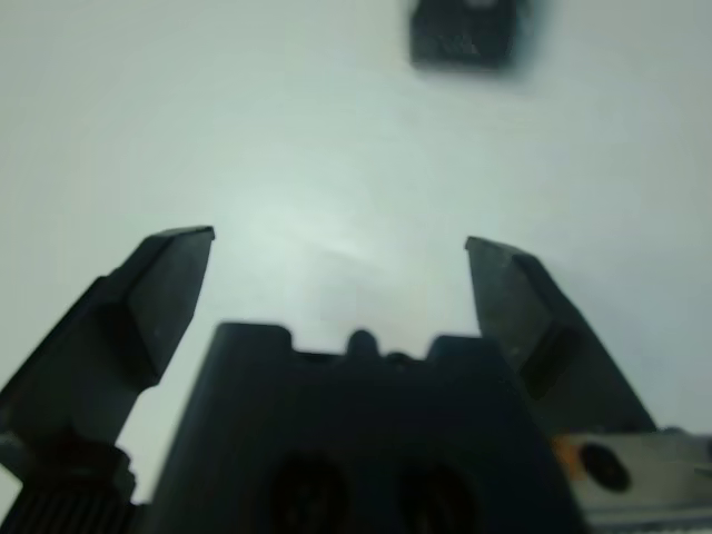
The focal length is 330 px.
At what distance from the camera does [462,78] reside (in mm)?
166

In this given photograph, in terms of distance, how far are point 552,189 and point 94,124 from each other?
0.875 feet

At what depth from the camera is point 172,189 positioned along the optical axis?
18.2 cm

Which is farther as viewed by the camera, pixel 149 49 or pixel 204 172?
pixel 149 49

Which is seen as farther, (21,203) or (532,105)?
(21,203)

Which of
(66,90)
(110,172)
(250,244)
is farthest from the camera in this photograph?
(66,90)

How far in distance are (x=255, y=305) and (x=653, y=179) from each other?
181mm

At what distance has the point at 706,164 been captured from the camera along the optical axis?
0.433ft

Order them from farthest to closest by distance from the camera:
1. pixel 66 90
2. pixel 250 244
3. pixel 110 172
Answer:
1. pixel 66 90
2. pixel 110 172
3. pixel 250 244

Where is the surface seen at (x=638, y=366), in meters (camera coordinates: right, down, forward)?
(0.109, 0.035, 0.116)

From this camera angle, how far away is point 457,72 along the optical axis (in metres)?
0.168

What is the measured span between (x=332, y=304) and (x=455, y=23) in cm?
14.1

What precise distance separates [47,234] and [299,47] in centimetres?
18.5

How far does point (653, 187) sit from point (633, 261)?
3.6 centimetres

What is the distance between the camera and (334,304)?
14.5cm

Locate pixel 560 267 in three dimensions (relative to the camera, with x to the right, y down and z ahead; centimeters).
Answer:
(9.0, 0.0, 13.2)

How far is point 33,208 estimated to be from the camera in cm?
19.9

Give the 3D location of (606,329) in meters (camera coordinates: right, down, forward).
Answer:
(0.101, 0.023, 0.122)

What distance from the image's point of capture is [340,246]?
0.503 feet

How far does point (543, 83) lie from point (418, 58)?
0.204 ft

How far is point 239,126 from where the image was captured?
0.186 meters

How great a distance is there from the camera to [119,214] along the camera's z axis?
7.24 inches
